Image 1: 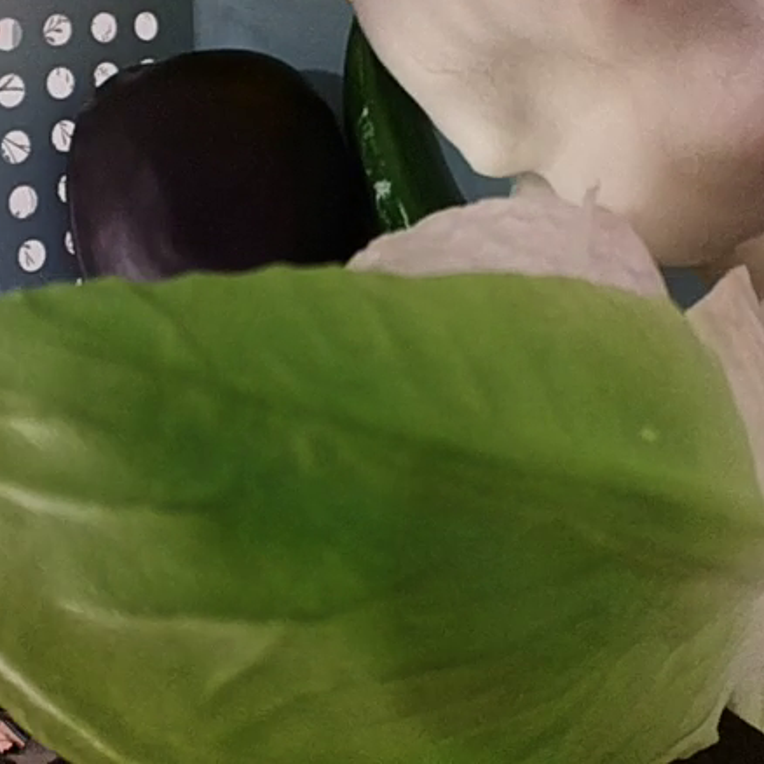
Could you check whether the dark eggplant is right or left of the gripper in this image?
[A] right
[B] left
[B]

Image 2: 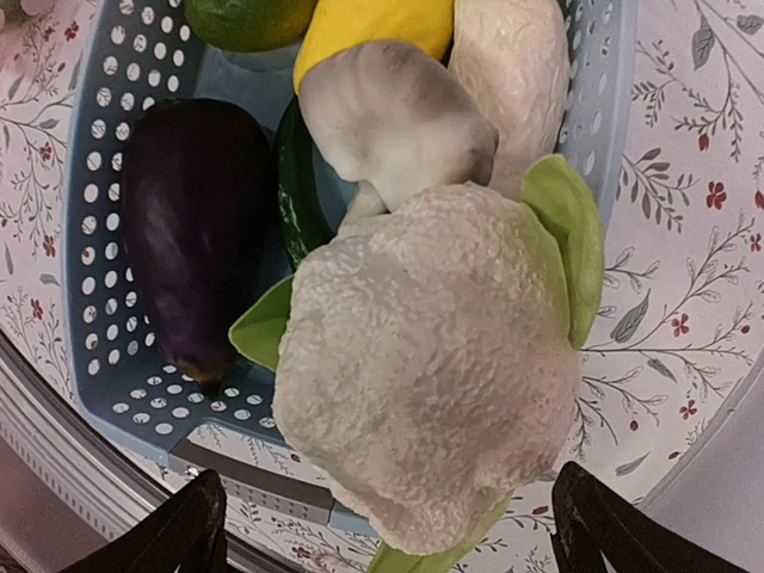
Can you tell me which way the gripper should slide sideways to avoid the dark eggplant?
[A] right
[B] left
[A]

